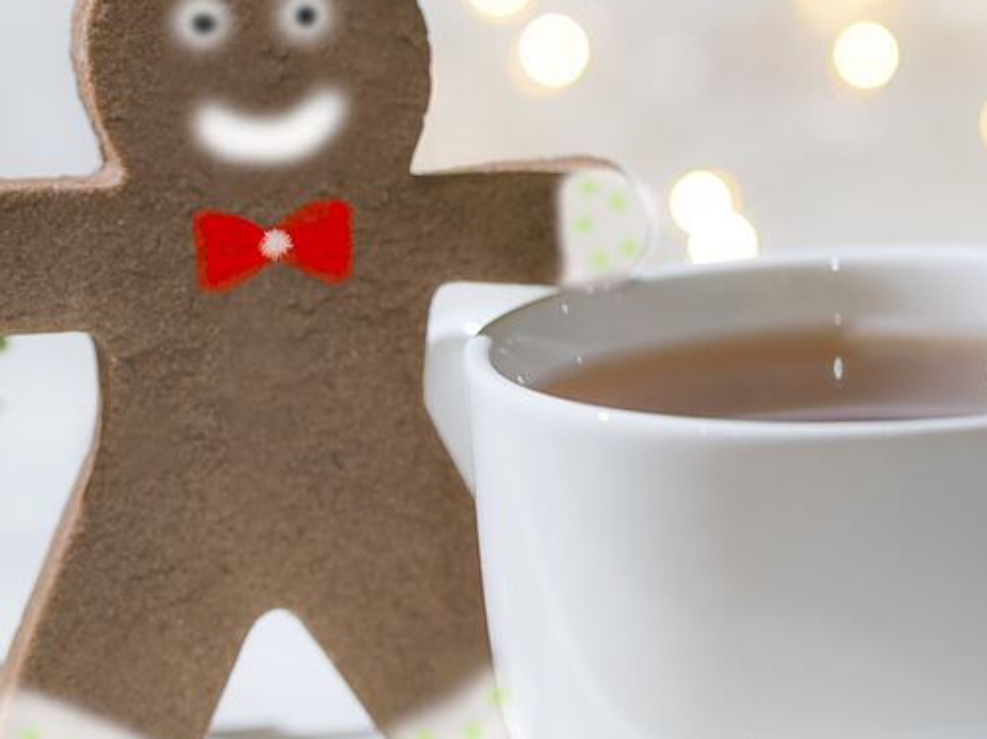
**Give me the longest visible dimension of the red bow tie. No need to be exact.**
2 cm

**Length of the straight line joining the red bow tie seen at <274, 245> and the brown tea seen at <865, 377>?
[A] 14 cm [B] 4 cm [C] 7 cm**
[C] 7 cm

